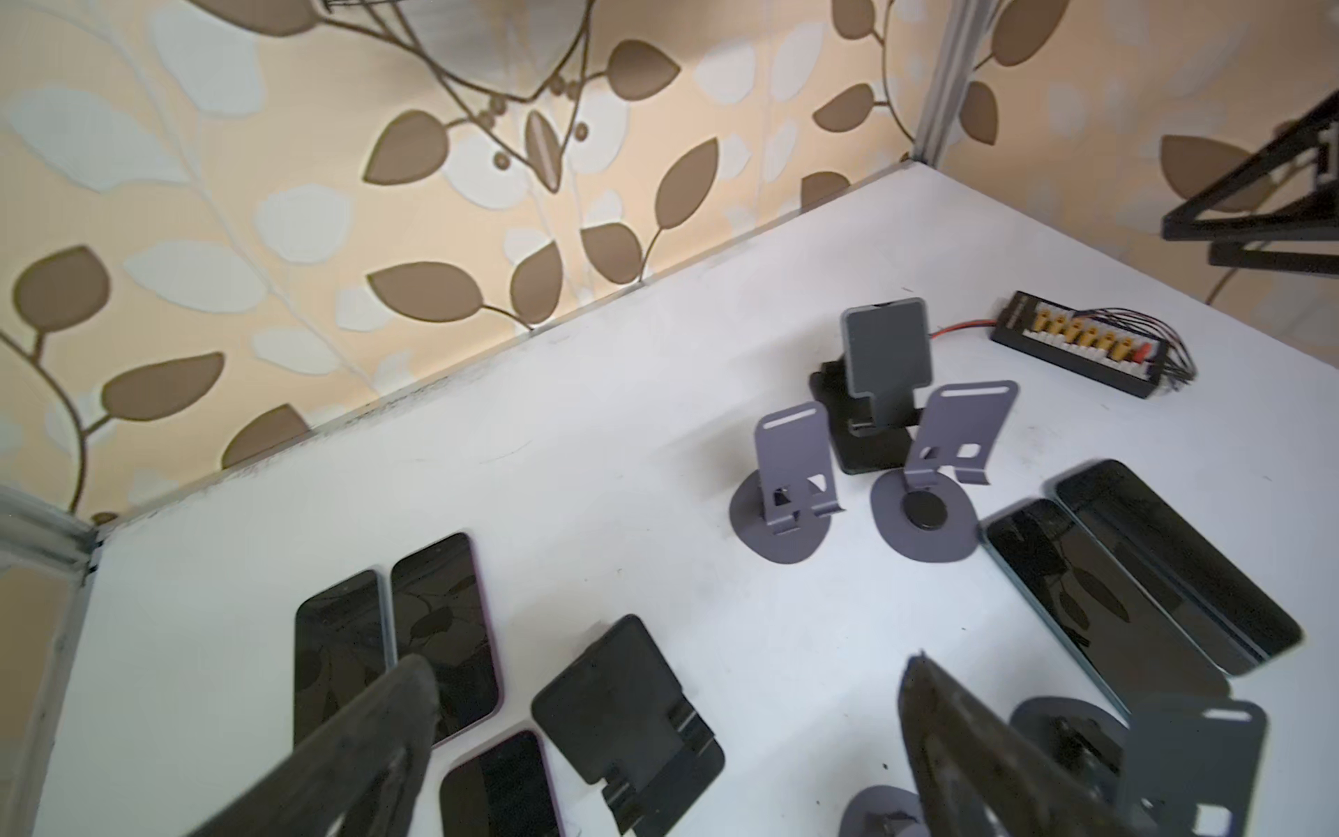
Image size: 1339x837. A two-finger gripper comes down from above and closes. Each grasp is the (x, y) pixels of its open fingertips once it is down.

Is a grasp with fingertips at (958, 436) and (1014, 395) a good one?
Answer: No

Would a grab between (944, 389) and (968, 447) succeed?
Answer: Yes

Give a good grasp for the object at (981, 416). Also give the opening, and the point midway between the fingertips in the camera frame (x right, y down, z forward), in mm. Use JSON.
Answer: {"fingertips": [[898, 414], [1016, 409]], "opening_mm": 80, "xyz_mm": [206, -2, 334]}

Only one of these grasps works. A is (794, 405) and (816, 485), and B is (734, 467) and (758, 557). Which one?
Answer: A

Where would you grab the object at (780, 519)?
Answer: [[732, 465], [837, 418]]

